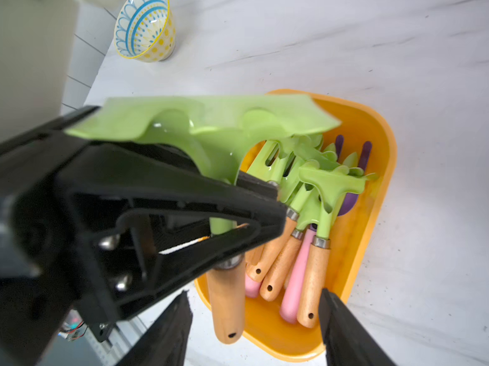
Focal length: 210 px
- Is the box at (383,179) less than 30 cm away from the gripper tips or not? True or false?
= True.
